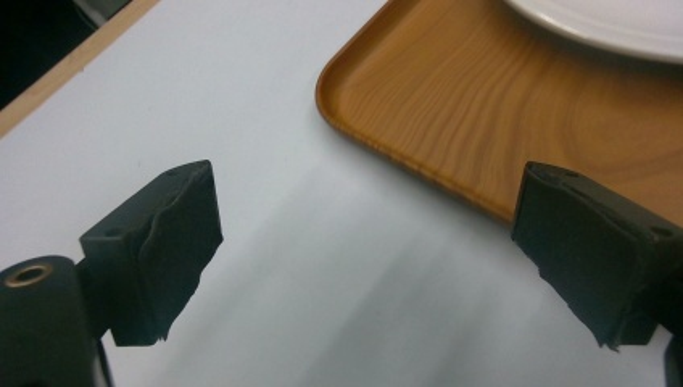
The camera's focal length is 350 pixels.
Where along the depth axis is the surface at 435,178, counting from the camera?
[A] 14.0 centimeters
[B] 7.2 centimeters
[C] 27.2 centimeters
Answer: A
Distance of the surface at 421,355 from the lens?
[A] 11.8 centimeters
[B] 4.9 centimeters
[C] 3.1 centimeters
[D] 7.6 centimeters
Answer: A
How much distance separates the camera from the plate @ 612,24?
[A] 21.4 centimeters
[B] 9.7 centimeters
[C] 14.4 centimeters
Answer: C
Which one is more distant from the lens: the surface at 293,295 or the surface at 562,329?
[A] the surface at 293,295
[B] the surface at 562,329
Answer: A
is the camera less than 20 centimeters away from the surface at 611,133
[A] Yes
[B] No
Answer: A
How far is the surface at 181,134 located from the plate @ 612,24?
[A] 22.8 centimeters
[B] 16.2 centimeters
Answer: A
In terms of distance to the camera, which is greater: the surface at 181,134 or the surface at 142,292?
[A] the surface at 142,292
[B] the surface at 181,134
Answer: B
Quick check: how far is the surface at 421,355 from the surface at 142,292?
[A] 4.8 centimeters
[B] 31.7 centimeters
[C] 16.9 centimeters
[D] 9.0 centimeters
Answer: D
